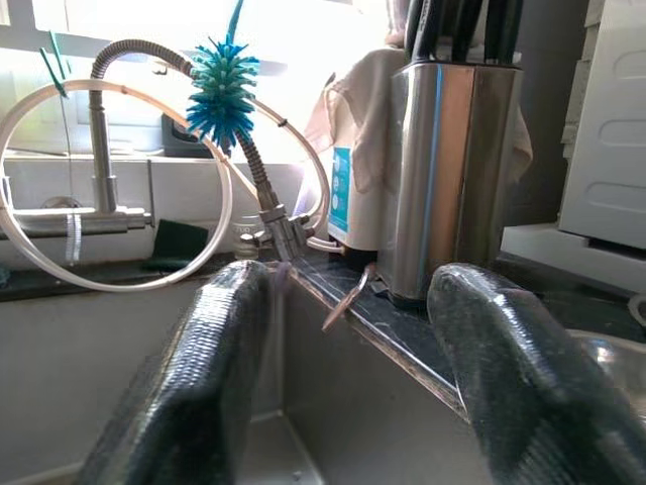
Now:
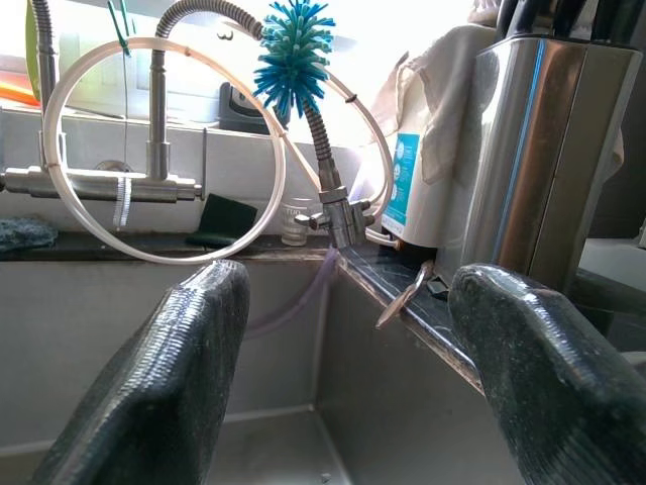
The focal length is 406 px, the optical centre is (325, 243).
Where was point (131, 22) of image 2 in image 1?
[66, 64]
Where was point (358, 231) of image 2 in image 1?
[300, 244]
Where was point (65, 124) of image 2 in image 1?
[7, 167]
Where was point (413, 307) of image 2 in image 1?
[356, 308]
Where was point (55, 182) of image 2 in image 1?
[2, 224]
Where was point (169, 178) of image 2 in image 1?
[118, 209]
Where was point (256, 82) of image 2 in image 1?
[189, 119]
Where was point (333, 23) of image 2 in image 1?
[256, 60]
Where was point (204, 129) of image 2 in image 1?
[148, 160]
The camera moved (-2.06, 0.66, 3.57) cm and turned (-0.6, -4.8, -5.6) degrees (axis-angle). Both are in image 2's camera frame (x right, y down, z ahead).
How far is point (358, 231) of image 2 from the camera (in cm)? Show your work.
Same point in image 1: (300, 244)
Lens distortion: small
Without the rotation = (300, 244) rotated by (0.6, 4.8, 5.6) degrees = (334, 239)
Parallax in x = 334 - 358 = -24 px
Pixels from centre = 334 - 325 = 9 px
Depth = (focal length * move right - pixels from centre * move ahead) / parallax = (406 * (-2.06) - 9 * 3.57) / (-24) = (-836.36 - 32.13) / (-24) = -868.49 / (-24) = 36.2 cm
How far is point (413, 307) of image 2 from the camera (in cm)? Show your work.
Same point in image 1: (356, 308)
Lens distortion: small
Without the rotation = (356, 308) rotated by (0.6, 4.8, 5.6) degrees = (384, 309)
Parallax in x = 384 - 413 = -29 px
Pixels from centre = 384 - 325 = 59 px
Depth = (focal length * move right - pixels from centre * move ahead) / parallax = (406 * (-2.06) - 59 * 3.57) / (-29) = (-836.36 - 210.63) / (-29) = -1046.99 / (-29) = 36.1 cm
